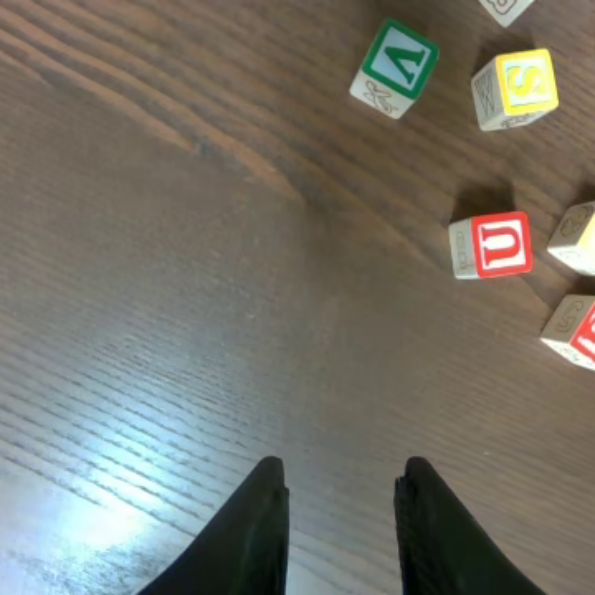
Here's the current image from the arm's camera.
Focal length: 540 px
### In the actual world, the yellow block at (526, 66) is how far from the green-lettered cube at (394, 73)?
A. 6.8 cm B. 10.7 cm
A

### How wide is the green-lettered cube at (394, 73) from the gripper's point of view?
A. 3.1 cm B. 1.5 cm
A

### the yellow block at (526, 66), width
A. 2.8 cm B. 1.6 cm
A

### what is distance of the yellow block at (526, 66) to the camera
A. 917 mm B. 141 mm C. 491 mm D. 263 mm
D

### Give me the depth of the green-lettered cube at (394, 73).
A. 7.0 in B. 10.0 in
B

